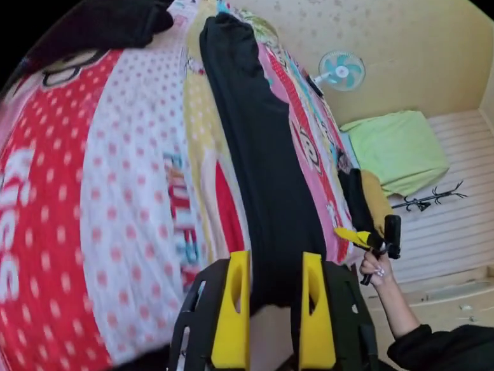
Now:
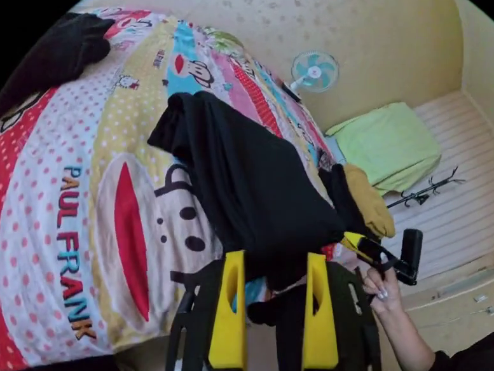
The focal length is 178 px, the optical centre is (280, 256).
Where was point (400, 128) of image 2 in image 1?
[413, 135]
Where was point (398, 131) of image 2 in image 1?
[411, 138]
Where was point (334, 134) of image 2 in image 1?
[347, 130]
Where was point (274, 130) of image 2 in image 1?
[306, 130]
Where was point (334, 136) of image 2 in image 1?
[347, 132]
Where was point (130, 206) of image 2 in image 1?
[228, 205]
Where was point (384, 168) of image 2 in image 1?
[391, 171]
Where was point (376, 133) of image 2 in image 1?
[388, 136]
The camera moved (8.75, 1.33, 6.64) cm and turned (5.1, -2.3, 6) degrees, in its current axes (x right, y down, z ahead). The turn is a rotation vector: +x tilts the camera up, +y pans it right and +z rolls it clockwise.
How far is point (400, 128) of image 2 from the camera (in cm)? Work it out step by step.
Same point in image 1: (413, 135)
Lens distortion: too large to triangulate
Depth ≈ 132.2 cm
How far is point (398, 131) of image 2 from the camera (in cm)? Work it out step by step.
Same point in image 1: (411, 138)
Lens distortion: too large to triangulate
Depth ≈ 134.0 cm
